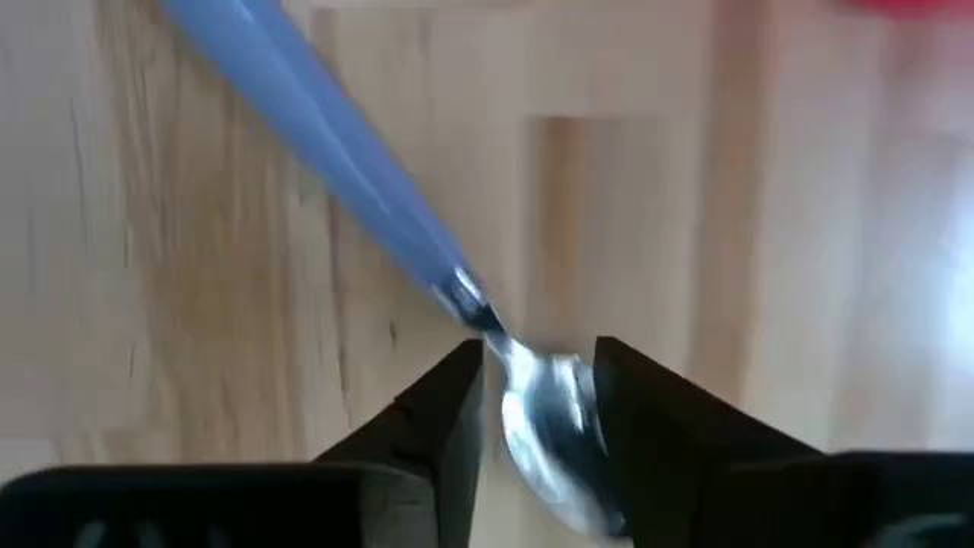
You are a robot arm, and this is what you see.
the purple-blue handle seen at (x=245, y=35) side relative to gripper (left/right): left
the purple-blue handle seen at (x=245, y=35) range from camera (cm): 10.7
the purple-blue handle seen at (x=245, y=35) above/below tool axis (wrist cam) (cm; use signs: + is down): -6.7
